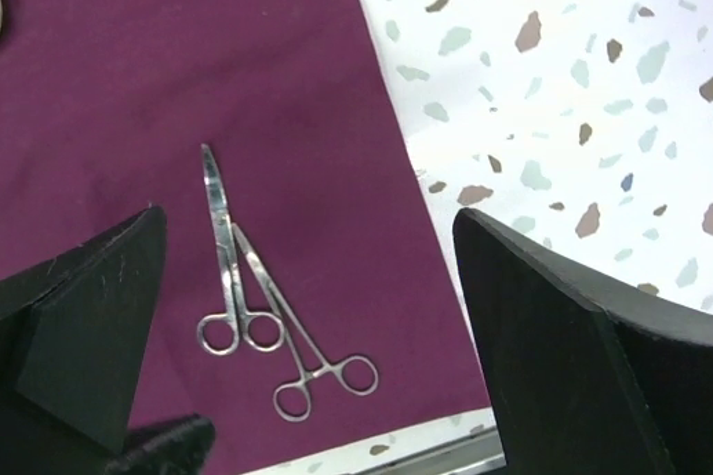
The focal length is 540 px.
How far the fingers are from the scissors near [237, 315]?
8.4 inches
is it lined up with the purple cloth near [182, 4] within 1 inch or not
no
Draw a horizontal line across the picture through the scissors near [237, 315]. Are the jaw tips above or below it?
above
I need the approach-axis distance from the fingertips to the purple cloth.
6.9 inches
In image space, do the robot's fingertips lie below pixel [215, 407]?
no
